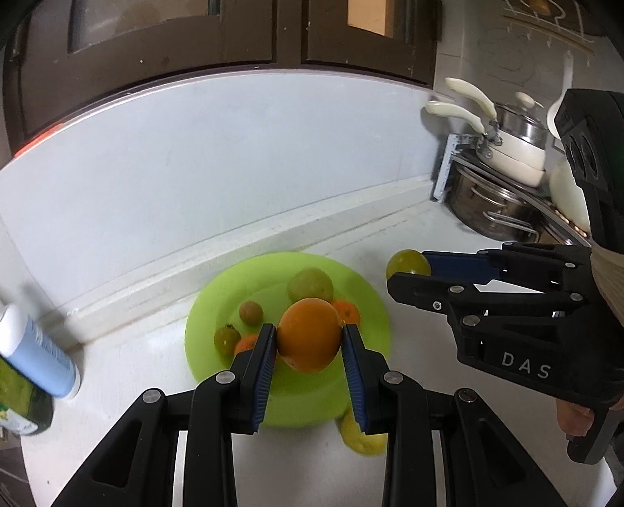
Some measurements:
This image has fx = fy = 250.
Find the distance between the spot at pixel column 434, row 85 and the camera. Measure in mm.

437mm

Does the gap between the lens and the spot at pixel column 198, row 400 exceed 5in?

No

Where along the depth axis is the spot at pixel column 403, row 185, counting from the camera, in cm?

45.7cm

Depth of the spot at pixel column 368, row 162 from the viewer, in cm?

37.6cm

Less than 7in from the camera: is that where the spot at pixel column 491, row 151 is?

No

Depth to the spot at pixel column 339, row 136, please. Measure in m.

0.315m

